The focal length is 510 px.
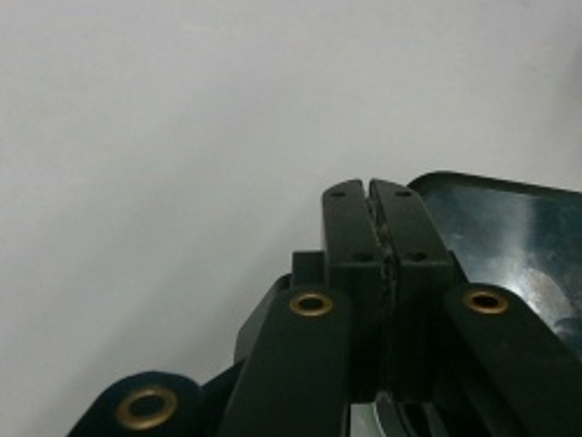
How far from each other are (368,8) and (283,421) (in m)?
0.280

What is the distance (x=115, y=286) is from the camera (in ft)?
0.637

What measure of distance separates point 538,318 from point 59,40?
24.6 cm

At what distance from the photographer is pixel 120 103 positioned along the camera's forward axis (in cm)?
23.3

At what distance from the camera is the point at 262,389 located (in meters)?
0.060

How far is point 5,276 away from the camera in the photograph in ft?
0.623

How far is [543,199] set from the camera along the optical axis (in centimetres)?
13.1

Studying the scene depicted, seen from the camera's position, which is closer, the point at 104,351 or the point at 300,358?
the point at 300,358

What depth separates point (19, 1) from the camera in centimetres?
25.2

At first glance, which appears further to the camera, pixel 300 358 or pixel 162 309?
pixel 162 309

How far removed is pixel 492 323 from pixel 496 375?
0.011 meters

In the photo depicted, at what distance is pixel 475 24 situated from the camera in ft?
0.990

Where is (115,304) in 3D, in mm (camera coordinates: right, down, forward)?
(-64, 32, 191)

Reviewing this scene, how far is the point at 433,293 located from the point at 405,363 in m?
0.013

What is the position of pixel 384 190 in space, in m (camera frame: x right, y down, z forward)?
(0.022, -0.006, 0.117)

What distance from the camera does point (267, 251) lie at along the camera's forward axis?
21.1cm

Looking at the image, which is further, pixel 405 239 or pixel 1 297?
pixel 1 297

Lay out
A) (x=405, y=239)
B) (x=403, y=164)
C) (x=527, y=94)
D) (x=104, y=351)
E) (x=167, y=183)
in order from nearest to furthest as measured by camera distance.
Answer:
(x=405, y=239)
(x=104, y=351)
(x=167, y=183)
(x=403, y=164)
(x=527, y=94)

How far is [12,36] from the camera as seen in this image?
0.242 metres

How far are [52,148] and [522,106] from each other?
23.7cm

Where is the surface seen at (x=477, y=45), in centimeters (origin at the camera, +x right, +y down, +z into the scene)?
(11.0, -10.2, 29.3)

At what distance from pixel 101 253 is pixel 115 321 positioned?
28 mm

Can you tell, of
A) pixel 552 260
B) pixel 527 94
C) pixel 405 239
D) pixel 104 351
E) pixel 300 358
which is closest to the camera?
pixel 300 358
